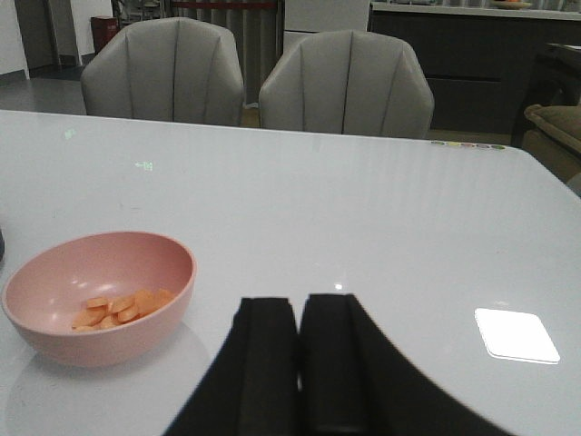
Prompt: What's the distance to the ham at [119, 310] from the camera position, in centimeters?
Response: It's 35.0 cm away.

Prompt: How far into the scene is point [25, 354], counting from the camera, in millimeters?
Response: The camera is 339 mm from point [25, 354].

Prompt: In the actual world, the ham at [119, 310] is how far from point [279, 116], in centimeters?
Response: ~90.4 cm

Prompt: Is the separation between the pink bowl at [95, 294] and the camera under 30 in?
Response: Yes.

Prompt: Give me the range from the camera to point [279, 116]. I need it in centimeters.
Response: The camera is 118.8 cm from point [279, 116].

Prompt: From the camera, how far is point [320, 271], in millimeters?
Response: It's about 452 mm away.

